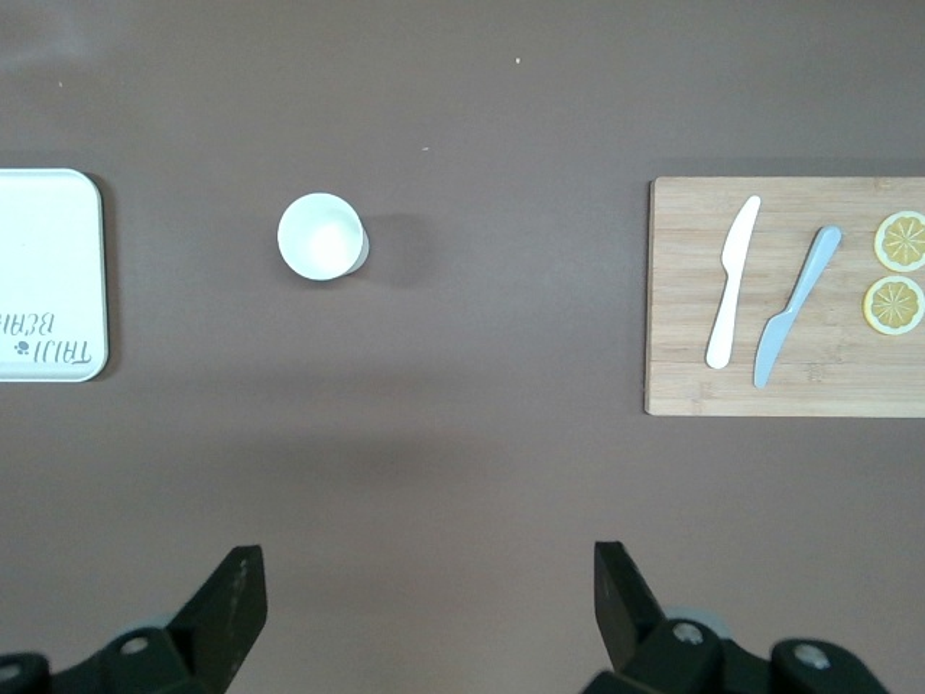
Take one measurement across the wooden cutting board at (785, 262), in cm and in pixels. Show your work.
Actual size ≈ 23.7 cm
Edge pixels: (785, 178), (785, 415)
Size in the image = 415 - 178 = 237 px
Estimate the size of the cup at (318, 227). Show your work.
Actual size ≈ 7.9 cm
Edge pixels: (307, 195), (335, 277)
Size in the image = √((335 - 307)² + (277 - 195)²) = 87 px
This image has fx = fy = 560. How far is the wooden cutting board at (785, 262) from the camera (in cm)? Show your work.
Depth = focal length × actual size / size in the image = 560 × 23.7 / 237 = 56.0 cm
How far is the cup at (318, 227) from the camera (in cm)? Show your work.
Depth = focal length × actual size / size in the image = 560 × 7.9 / 87 = 50.9 cm
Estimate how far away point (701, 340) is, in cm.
56.1
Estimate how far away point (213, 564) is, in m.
0.606
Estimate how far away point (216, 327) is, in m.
0.587
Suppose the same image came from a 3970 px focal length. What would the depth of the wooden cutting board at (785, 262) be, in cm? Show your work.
Depth = focal length × actual size / size in the image = 3970 × 23.7 / 237 = 397.0 cm
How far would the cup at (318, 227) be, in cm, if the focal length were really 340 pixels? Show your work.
Depth = focal length × actual size / size in the image = 340 × 7.9 / 87 = 30.9 cm
